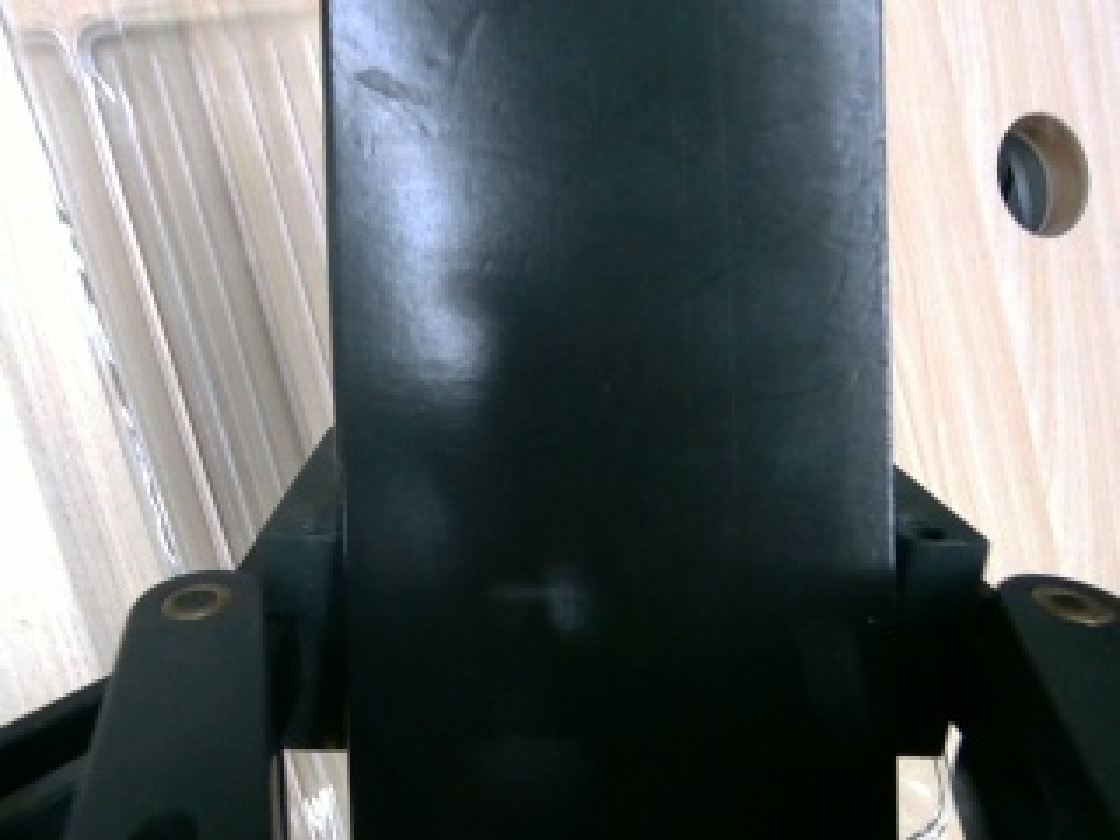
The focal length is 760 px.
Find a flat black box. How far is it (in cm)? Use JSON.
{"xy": [610, 400], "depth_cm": 6.8}
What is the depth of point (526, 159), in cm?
6.8
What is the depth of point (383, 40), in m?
0.068
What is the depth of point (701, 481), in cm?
6.8
